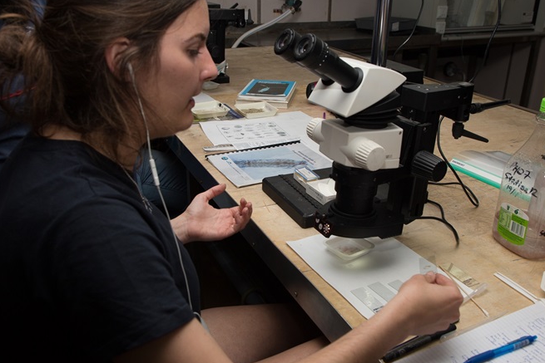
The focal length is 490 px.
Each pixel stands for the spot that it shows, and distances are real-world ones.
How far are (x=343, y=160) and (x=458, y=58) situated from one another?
11.5ft

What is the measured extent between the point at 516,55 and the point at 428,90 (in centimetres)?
356

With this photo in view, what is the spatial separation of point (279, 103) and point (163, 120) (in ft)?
3.66

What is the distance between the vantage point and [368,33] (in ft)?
11.1

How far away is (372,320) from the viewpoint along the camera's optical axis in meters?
0.67

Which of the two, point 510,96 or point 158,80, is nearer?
point 158,80

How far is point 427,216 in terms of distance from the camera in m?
1.04

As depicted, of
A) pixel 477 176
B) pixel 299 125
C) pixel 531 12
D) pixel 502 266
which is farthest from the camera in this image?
pixel 531 12

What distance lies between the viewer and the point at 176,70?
0.67 metres

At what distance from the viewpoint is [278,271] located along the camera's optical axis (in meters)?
0.92

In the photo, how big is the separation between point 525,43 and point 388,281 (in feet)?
11.9

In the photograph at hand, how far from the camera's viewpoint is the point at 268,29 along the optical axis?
11.2 ft

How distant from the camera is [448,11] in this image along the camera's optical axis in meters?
3.25

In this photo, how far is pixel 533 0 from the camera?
3516 millimetres

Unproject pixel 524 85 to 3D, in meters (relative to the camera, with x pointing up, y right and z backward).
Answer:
(0.77, 2.00, -3.81)

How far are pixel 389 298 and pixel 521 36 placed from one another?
3.49 m

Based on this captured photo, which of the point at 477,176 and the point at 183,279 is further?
the point at 477,176

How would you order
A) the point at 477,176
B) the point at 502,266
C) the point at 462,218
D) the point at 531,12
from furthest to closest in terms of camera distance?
the point at 531,12 → the point at 477,176 → the point at 462,218 → the point at 502,266

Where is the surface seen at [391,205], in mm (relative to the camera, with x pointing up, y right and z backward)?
(-46, 227, -925)

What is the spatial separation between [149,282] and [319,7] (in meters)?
3.40

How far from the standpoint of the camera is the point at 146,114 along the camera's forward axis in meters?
0.69

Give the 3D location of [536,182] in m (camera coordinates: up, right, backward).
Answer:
(0.00, 0.49, -0.89)

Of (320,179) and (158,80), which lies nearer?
(158,80)
